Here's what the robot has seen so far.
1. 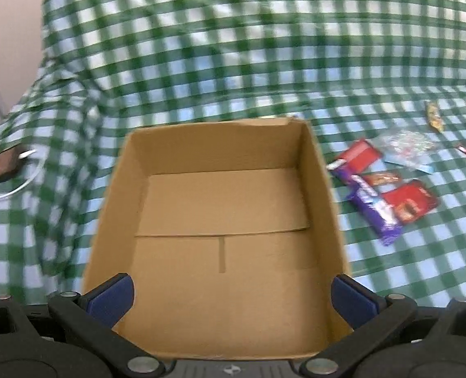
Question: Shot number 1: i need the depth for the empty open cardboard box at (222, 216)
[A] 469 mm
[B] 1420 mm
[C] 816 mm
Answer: [A] 469 mm

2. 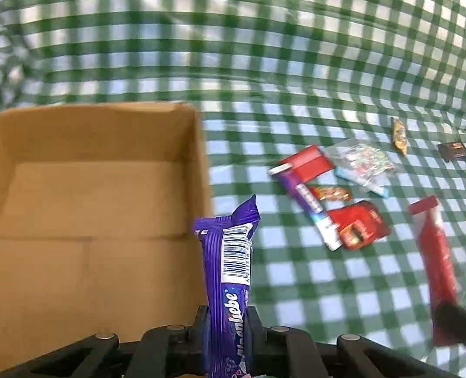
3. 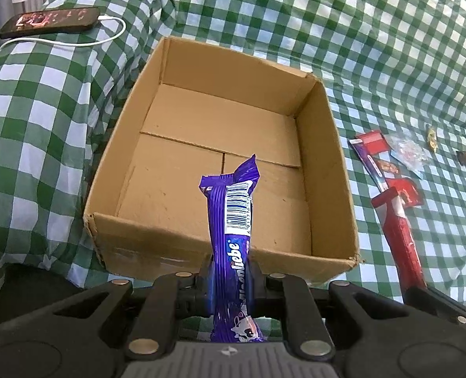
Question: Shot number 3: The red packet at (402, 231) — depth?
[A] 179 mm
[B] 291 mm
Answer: [A] 179 mm

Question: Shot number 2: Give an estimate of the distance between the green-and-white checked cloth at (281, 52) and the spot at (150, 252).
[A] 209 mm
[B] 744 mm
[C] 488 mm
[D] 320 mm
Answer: [C] 488 mm

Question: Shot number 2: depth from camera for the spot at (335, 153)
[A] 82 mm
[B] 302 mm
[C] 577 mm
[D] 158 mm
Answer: [C] 577 mm

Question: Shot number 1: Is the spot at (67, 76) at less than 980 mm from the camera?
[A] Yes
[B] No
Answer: [A] Yes

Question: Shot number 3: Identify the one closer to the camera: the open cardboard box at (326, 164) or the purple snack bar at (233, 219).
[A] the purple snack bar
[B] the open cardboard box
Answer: [A] the purple snack bar

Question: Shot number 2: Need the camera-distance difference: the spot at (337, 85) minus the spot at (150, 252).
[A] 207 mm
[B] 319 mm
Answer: [B] 319 mm

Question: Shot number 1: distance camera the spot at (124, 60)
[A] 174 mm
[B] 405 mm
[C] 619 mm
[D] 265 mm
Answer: [C] 619 mm

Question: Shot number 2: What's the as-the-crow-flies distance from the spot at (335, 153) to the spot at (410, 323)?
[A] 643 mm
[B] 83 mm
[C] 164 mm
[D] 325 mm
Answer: [D] 325 mm

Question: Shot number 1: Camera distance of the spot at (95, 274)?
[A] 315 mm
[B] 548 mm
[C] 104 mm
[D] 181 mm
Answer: [A] 315 mm

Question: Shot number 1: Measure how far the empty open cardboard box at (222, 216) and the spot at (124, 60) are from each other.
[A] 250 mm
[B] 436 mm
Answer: [B] 436 mm

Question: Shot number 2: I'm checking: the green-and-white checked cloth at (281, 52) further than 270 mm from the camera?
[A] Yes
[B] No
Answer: [A] Yes

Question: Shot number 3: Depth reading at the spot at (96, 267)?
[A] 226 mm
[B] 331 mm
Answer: [B] 331 mm

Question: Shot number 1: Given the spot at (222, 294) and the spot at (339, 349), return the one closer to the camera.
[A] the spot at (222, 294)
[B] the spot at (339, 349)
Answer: [B] the spot at (339, 349)

